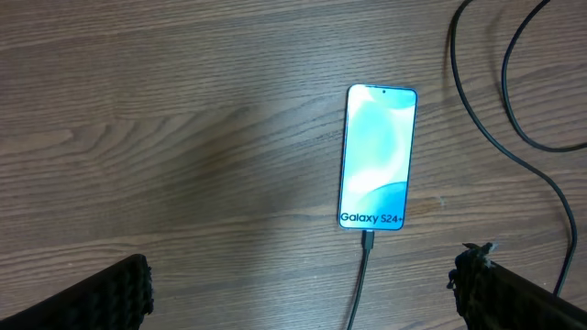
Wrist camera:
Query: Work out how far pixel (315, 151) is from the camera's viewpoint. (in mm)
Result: Its depth is about 329 mm.
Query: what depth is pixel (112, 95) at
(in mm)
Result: 308 mm, roughly.
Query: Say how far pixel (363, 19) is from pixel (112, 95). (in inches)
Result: That's roughly 10.9 in.
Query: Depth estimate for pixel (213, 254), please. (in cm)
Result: It's 33.5 cm away.
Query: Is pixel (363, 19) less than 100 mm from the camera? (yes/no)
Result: no
